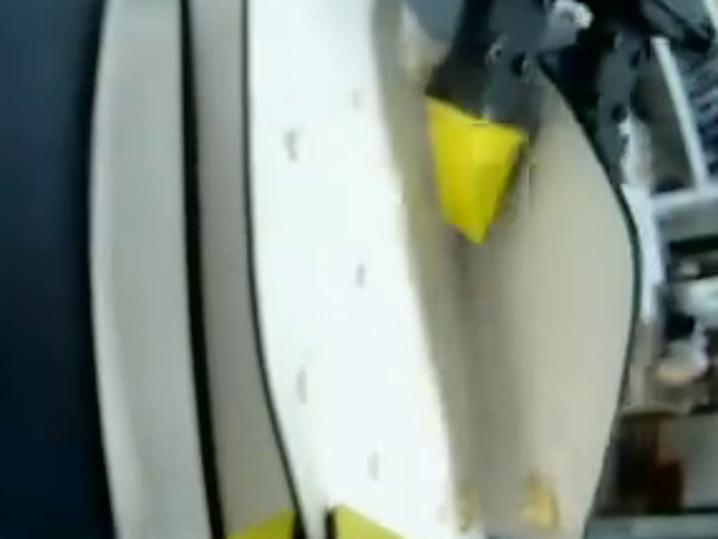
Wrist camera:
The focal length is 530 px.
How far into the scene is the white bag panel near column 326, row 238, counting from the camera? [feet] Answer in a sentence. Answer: I'd say 0.4 feet.
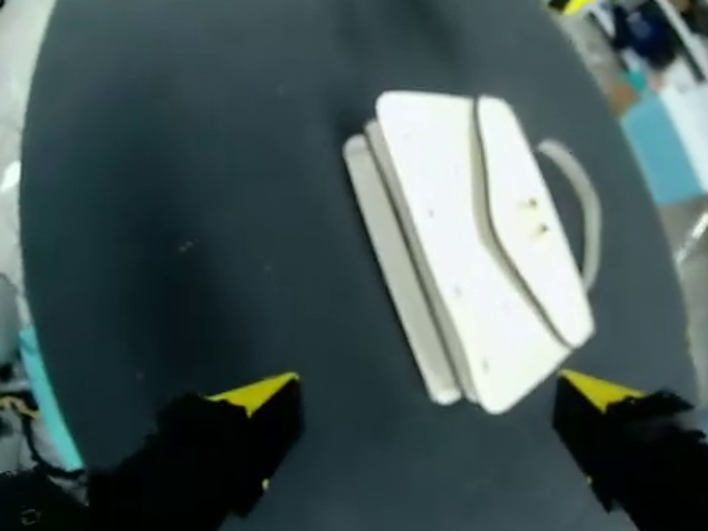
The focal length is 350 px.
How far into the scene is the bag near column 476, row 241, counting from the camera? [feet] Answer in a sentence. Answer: I'd say 0.7 feet.
